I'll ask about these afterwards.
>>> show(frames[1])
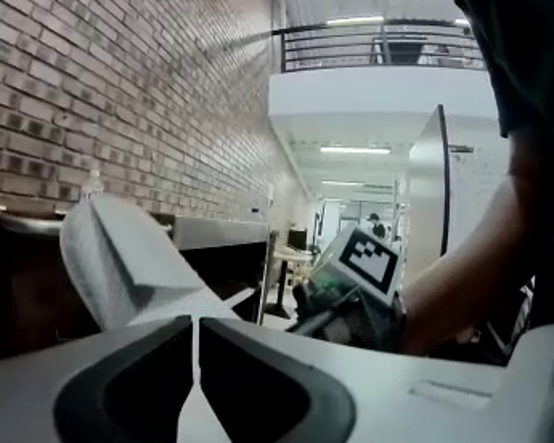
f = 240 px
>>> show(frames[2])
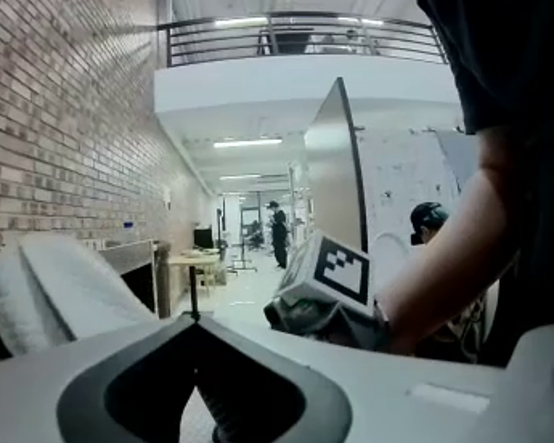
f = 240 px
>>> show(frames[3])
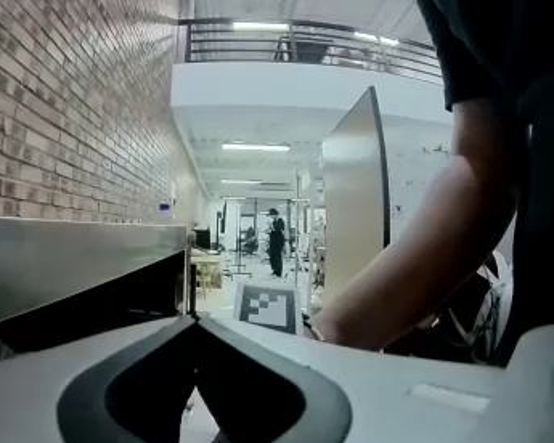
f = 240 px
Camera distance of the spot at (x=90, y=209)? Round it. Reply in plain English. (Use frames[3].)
The spot at (x=90, y=209) sits about 0.9 m away.
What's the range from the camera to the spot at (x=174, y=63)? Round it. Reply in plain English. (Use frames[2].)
I'd say 2.7 m.
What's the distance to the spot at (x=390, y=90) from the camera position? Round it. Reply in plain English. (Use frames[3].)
Close to 3.1 m.
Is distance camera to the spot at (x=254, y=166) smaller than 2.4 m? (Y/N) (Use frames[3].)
N
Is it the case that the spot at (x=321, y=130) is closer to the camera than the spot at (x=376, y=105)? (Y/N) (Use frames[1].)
N
